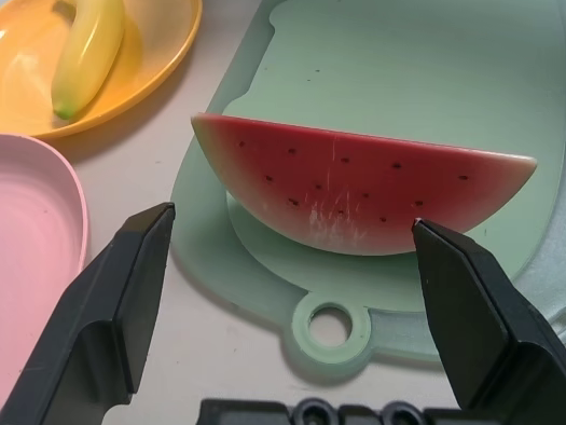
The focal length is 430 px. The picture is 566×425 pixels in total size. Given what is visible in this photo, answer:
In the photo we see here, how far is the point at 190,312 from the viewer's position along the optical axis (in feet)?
0.69

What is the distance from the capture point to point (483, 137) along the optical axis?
0.23 m

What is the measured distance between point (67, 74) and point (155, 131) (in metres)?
0.07

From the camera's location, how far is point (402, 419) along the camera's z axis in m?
0.06

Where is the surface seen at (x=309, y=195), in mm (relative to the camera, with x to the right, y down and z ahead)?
(11, -7, 181)

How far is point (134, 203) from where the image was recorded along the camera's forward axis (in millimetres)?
251

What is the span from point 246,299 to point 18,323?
124 millimetres

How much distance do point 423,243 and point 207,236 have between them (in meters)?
0.13

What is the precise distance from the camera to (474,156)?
15.0 cm

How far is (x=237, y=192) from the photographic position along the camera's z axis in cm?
19.2

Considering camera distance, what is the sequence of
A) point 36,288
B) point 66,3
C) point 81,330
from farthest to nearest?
point 66,3 → point 36,288 → point 81,330

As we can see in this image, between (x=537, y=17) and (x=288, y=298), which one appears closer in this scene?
(x=288, y=298)

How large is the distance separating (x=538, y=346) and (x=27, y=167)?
28.3 cm

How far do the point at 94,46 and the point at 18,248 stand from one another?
14.7 cm

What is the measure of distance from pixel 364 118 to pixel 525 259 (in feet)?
0.37

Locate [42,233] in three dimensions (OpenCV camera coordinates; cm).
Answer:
(-14.3, 1.3, 24.4)

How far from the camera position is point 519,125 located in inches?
9.15

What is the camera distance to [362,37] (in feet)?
0.95

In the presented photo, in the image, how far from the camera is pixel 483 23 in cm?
27.6

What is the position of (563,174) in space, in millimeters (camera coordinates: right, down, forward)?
(136, -19, 214)

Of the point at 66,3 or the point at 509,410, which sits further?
the point at 66,3

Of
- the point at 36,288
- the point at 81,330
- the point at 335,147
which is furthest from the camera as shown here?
the point at 36,288
